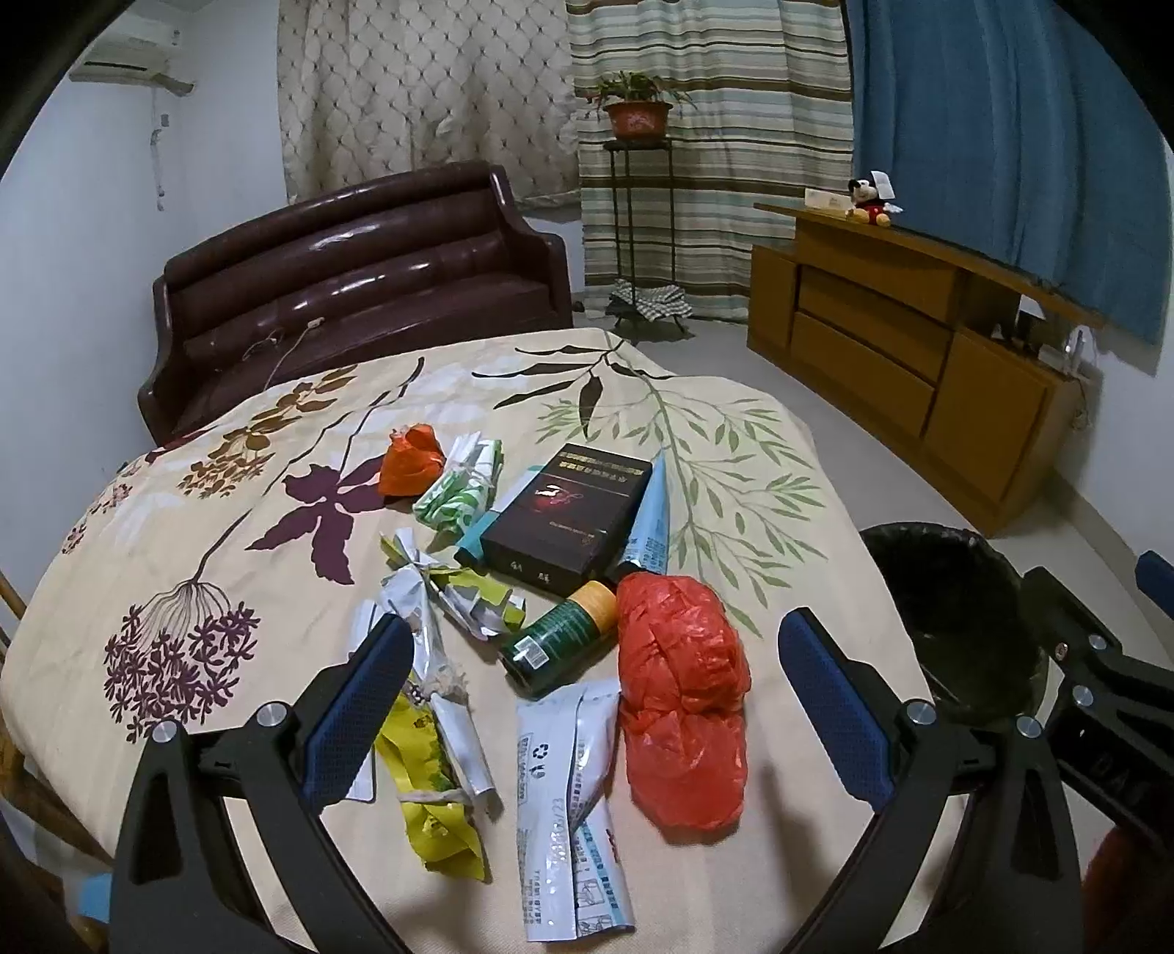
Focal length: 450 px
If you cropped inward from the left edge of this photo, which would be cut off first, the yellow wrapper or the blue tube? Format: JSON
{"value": "the yellow wrapper"}
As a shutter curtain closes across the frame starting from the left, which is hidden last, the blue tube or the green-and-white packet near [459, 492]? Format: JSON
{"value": "the blue tube"}
